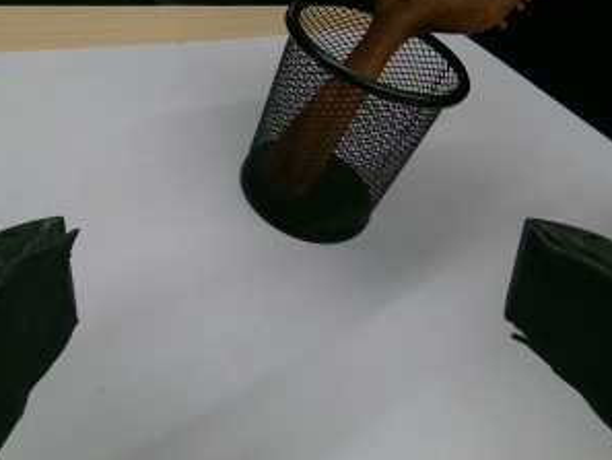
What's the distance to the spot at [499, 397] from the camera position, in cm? ~22.8 cm
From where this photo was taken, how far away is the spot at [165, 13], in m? ~0.408 m
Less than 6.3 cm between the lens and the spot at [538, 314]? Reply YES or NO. NO
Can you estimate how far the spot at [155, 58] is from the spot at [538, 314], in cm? ~30.9 cm
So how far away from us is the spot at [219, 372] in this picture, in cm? ~18.2 cm
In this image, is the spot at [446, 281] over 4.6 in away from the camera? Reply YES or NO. YES
